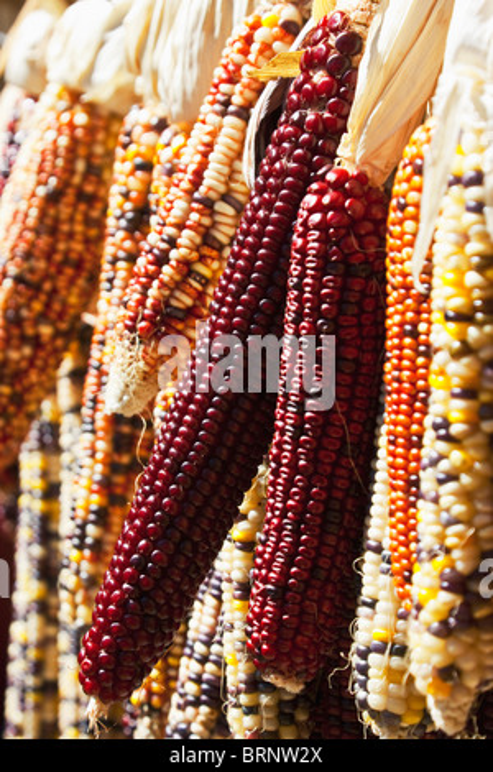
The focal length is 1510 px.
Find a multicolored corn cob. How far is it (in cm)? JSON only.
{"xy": [212, 418], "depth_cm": 41.8}
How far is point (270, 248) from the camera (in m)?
0.412
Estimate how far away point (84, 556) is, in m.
0.519
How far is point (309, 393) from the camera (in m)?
0.398
